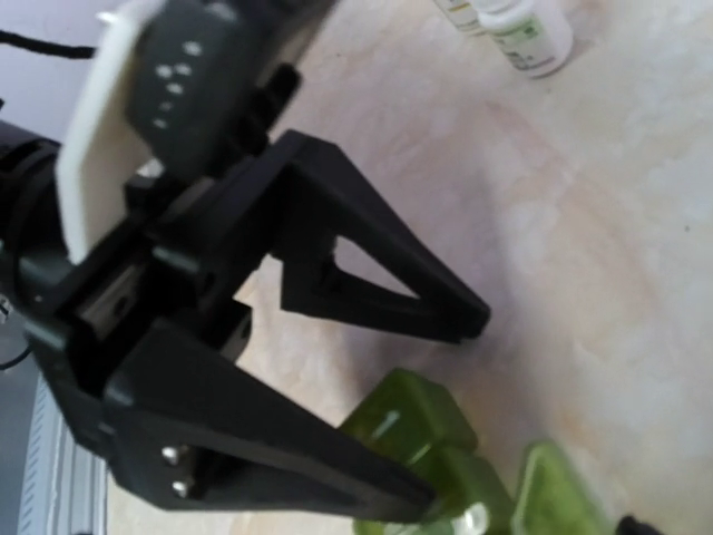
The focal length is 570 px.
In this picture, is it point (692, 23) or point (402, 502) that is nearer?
point (402, 502)

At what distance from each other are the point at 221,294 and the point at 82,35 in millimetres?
563

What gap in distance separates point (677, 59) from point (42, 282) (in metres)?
0.22

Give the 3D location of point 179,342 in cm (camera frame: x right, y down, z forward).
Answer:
(-3.8, 1.6, 12.2)

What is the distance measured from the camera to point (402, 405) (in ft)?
0.52

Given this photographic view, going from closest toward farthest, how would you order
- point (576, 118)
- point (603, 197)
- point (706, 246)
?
1. point (706, 246)
2. point (603, 197)
3. point (576, 118)

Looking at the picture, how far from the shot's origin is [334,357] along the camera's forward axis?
0.757 feet

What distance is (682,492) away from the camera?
0.12m

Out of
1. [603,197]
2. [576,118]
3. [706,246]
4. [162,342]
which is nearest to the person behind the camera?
[162,342]

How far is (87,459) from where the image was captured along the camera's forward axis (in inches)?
13.45

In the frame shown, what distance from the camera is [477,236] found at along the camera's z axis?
0.21 meters

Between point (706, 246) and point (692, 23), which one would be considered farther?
point (692, 23)

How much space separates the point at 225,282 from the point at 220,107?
0.242 ft

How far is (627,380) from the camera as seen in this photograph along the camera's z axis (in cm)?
14.5

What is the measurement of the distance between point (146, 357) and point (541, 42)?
0.18 metres

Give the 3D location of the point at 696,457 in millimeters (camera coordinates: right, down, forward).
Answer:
(85, 47, 123)

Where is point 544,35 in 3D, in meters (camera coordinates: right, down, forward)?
(0.076, -0.091, 0.207)

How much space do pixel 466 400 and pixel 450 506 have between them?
49 mm

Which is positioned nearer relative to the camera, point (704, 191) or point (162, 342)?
point (162, 342)

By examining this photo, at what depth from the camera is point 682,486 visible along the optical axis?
0.12m

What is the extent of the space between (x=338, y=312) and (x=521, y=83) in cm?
12.5

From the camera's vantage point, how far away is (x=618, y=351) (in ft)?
0.49

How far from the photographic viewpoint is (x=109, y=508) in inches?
11.68
